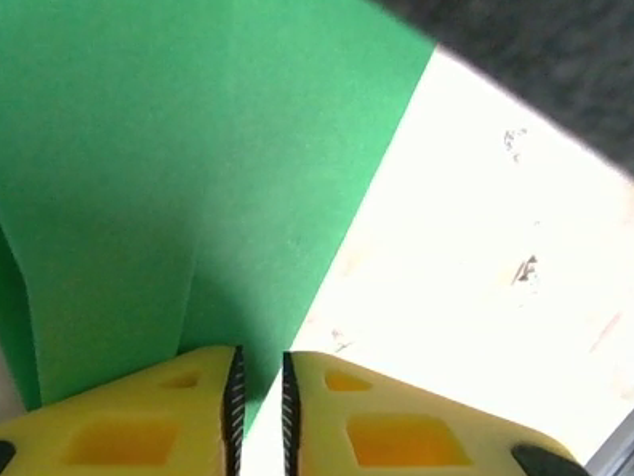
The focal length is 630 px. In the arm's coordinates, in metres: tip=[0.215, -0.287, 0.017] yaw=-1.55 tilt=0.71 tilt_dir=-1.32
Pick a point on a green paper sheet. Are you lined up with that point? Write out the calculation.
Green paper sheet: pixel (159, 104)
Where the gripper would land if lowered straight down: (247, 368)
Gap right in the picture: about -0.014 m
Gap up in the picture: about 0.044 m
Picture right, in the arm's axes = (cos(yaw), sin(yaw)) = (cos(-1.55), sin(-1.55)) = (0.021, -1.000)
Picture up, in the arm's axes = (-sin(yaw), cos(yaw)) = (1.000, 0.021)
Move = gap right * picture right + gap up * picture up = -0.014 * (0.021, -1.000) + 0.044 * (1.000, 0.021) = (0.044, 0.015) m
Target = tip + move = (0.215, -0.287) + (0.044, 0.015) = (0.259, -0.272) m
Distance to move = sqrt(0.044^2 + 0.015^2) = 0.046 m
Lined up (within 0.02 m)? 0.046 >= 0.02, so no
